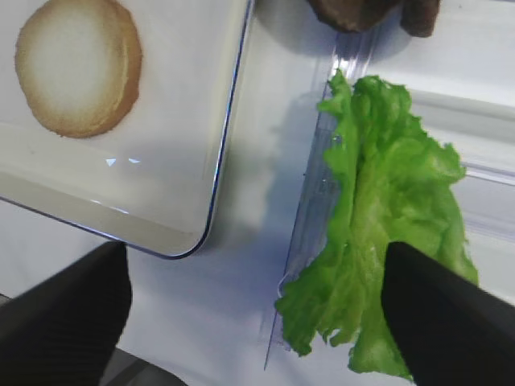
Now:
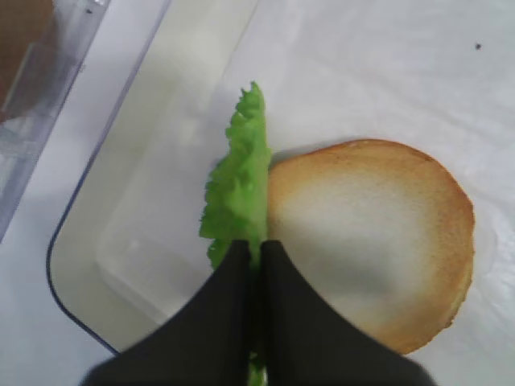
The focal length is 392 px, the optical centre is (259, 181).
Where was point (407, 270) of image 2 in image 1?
[95, 59]
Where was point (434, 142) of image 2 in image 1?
out of view
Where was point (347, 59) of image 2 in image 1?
out of view
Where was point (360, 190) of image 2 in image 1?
[60, 23]
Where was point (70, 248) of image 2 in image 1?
out of view
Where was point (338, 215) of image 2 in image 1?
[55, 44]
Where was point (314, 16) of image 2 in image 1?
out of view
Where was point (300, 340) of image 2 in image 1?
on the gripper
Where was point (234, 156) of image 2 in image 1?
out of view
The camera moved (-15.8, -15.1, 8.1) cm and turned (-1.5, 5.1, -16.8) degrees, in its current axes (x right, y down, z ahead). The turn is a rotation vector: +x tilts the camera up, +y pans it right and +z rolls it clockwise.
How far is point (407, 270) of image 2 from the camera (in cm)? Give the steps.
Match in image 1: (95, 59)
Lens distortion: small
With the camera's turn undone = (95, 59) rotated by (1.5, -5.1, 16.8) degrees = (98, -7)
Shift in x = 98 - 407 = -309 px
Pixels from centre = 98 - 259 = -161 px
Depth = (focal length * move right - pixels from centre * move ahead) / shift = (392 * (-15.8) - (-161) * 8.1) / (-309) = (-6193.6 - (-1304.1)) / (-309) = -4889.5 / (-309) = 15.8 cm
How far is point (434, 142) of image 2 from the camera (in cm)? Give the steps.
Match in image 1: out of view, so can't triangulate
Depth by eye: about 17.0 cm
